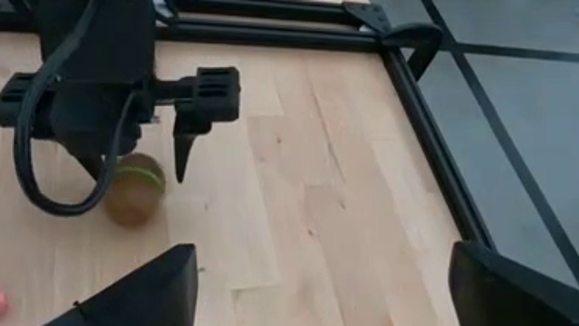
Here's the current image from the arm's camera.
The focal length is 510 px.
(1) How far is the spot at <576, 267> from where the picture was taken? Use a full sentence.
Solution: The distance between the camera and the spot at <576, 267> comes out to 1.72m.
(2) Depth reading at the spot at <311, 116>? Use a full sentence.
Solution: Along the camera's viewing axis, the spot at <311, 116> is 0.58m out.
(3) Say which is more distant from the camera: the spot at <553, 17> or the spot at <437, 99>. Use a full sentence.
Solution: In this photo, of the spot at <553, 17> and the spot at <437, 99>, the more distant one is the spot at <553, 17>.
